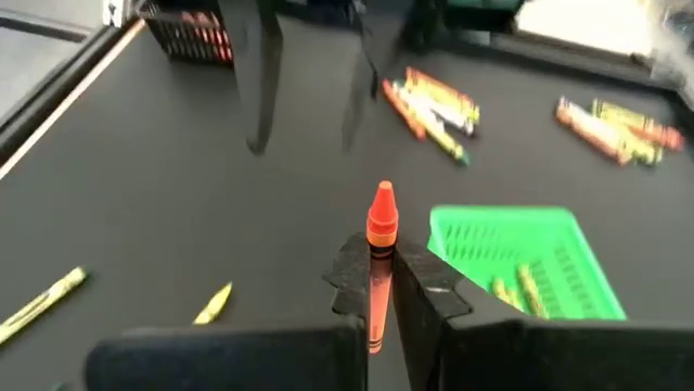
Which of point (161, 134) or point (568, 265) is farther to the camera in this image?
point (161, 134)

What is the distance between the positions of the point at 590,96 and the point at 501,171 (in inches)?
9.03

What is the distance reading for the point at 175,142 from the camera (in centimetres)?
31.4

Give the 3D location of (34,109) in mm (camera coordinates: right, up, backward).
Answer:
(-275, 73, -308)

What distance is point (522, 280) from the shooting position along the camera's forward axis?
27.8 centimetres

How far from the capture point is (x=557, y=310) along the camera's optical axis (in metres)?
0.251

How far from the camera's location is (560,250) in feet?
0.835

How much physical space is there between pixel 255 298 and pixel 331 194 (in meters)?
0.108

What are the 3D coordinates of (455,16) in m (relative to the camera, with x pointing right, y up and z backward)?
(0.054, 0.085, -0.171)

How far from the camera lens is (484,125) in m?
0.399

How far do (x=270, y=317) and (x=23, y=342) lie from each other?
0.473 ft

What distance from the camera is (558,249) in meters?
0.254

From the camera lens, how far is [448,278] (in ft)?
0.243

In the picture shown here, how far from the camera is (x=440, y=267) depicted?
0.080 metres

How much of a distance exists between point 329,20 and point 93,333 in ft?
1.427

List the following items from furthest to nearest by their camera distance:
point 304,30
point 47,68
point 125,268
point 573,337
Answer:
point 47,68 > point 304,30 > point 125,268 > point 573,337

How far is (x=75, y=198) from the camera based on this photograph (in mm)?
268

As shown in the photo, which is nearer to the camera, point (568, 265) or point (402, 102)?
point (568, 265)

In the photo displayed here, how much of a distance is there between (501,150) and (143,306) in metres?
0.357

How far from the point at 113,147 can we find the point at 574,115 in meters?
0.496

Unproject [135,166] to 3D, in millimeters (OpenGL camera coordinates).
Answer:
(-177, 21, -293)

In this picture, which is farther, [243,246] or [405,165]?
[405,165]

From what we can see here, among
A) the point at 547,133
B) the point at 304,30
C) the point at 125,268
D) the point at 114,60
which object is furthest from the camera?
the point at 304,30
